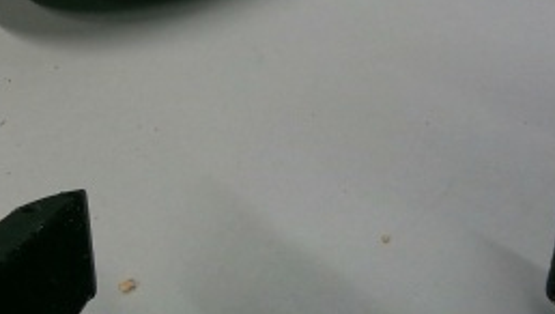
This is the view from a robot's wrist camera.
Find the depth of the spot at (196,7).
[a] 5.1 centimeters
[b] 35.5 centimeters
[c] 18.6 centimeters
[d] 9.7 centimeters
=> c
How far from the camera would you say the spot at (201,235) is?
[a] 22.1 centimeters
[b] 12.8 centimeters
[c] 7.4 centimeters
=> b
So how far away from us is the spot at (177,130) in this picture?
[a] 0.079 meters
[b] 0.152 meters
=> b
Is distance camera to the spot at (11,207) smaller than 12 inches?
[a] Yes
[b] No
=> a
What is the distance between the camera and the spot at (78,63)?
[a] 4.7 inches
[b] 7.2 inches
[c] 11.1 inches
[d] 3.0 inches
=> b
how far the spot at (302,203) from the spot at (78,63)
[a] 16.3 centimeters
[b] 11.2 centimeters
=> b
